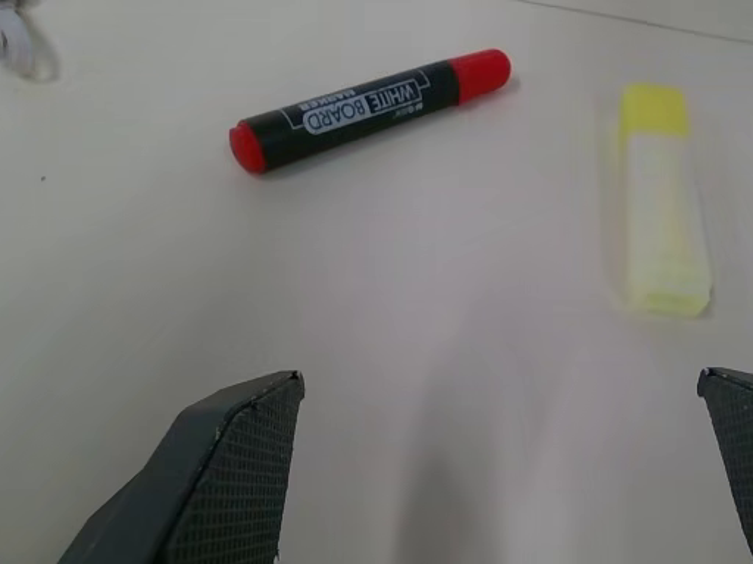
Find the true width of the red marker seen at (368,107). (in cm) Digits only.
1.8
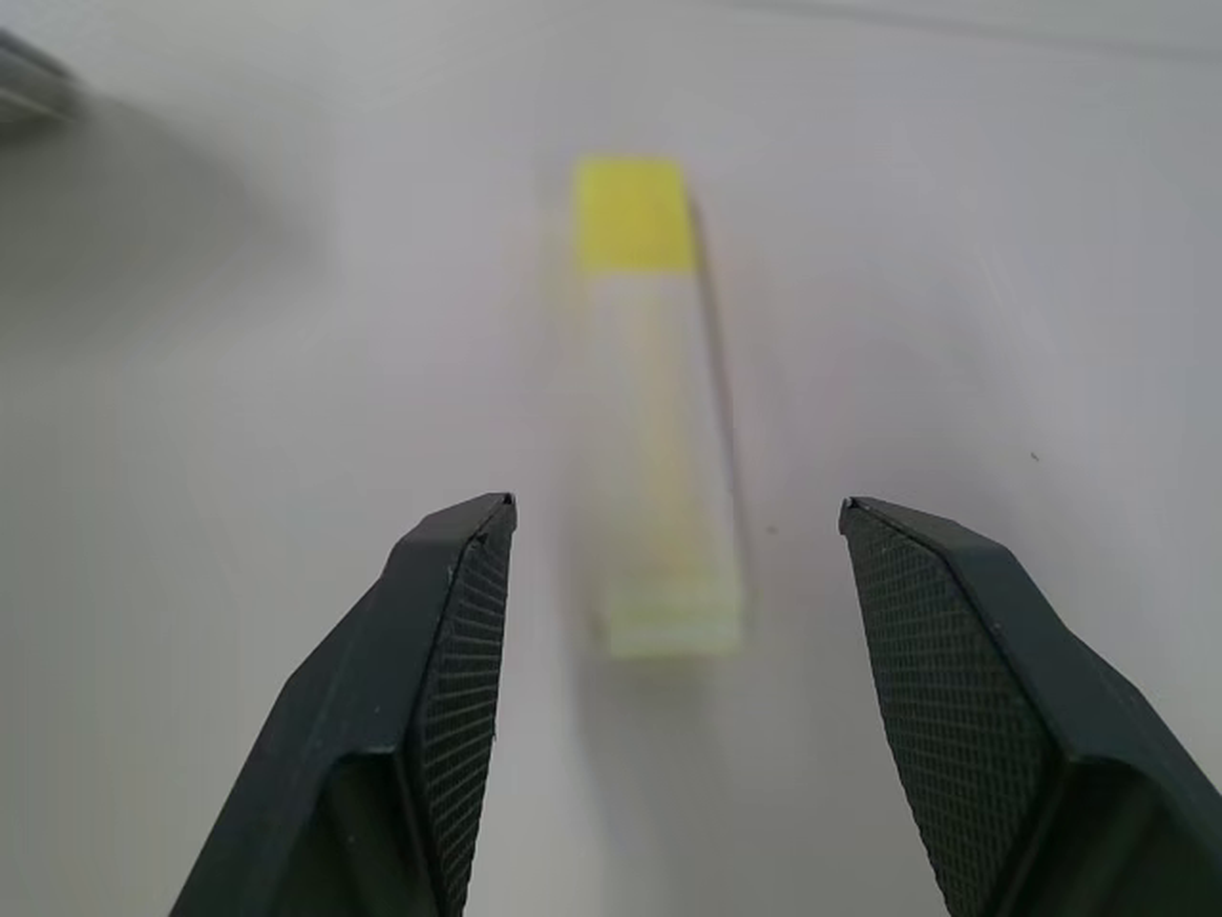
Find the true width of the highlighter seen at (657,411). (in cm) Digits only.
2.8
